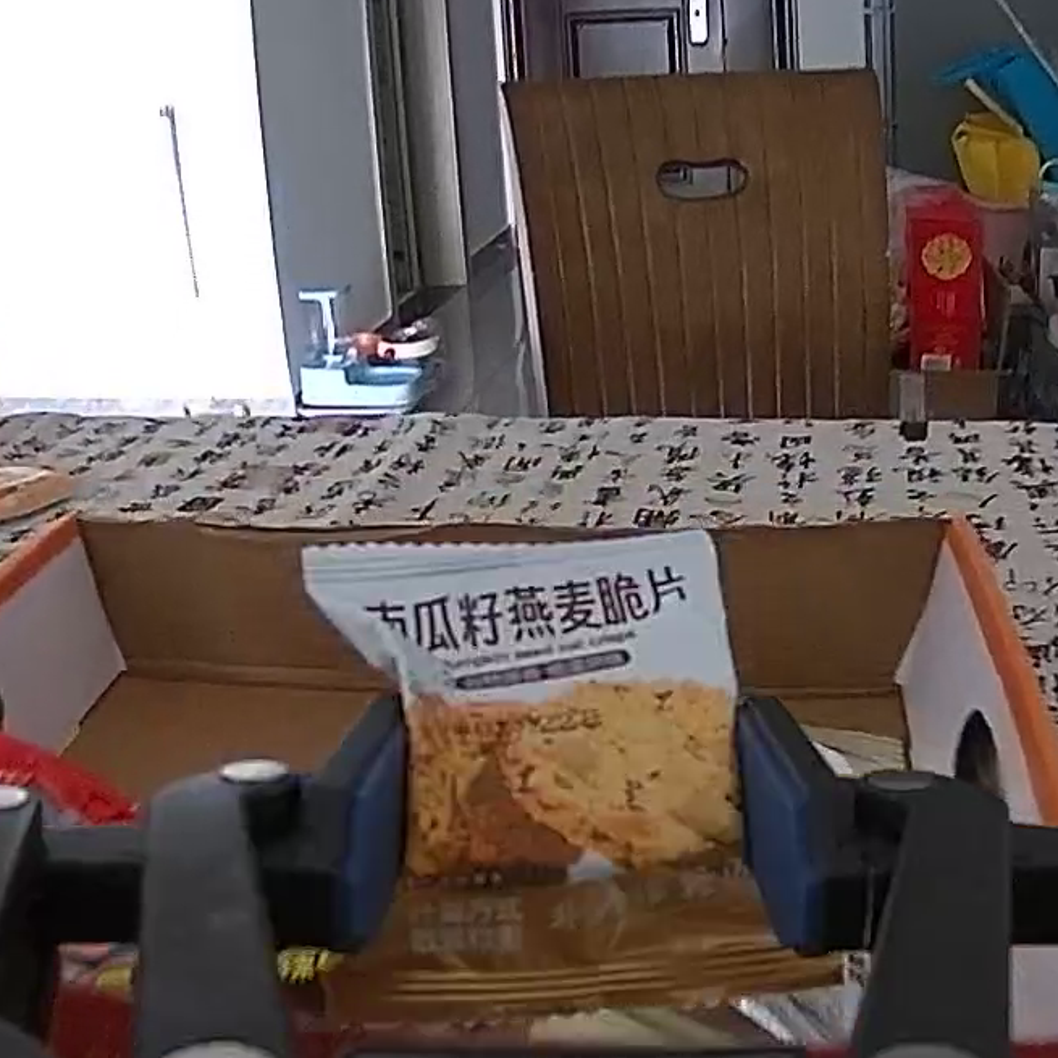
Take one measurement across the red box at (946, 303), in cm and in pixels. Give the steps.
Actual span ≈ 29.2 cm
Opposite edges: (941, 193), (949, 369)
Apparent span = √((949 − 941)² + (369 − 193)²) = 176 px
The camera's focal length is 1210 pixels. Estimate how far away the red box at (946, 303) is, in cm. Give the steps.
Depth = focal length × actual span ÷ apparent span = 1210 × 29.2 ÷ 176 = 200.8 cm
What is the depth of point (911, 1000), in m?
0.063
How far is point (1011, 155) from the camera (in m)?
2.481
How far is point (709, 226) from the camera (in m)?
1.206
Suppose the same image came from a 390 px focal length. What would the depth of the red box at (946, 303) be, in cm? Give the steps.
Depth = focal length × actual span ÷ apparent span = 390 × 29.2 ÷ 176 = 64.7 cm
